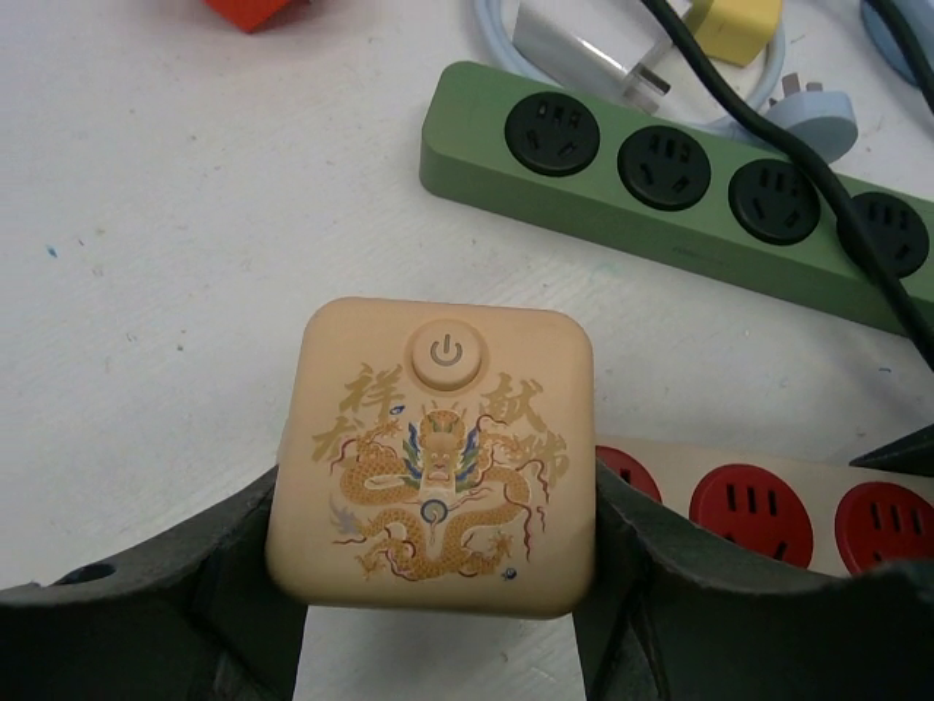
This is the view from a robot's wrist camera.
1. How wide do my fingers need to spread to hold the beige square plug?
about 2.2 inches
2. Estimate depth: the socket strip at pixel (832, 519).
about 6.4 inches
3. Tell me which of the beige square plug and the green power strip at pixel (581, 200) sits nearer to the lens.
the beige square plug
